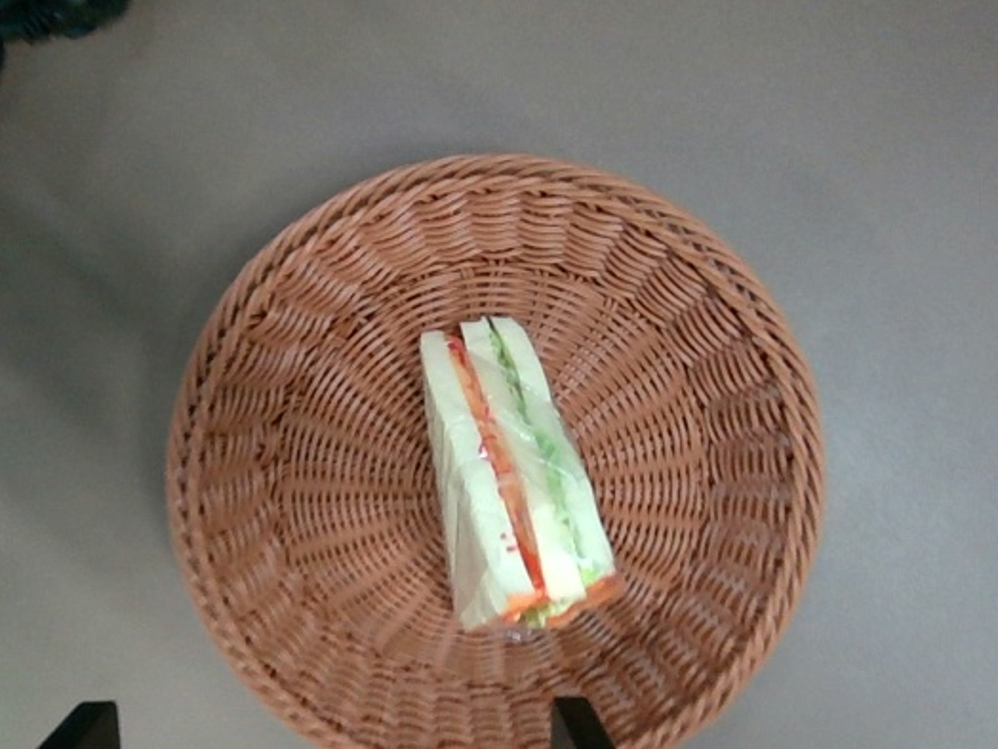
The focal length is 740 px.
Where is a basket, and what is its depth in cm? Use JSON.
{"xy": [296, 471], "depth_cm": 37.1}
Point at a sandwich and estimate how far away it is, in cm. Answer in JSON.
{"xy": [511, 475], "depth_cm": 28.0}
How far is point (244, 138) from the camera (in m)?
0.352
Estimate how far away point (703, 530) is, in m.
0.368
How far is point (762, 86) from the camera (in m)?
0.335
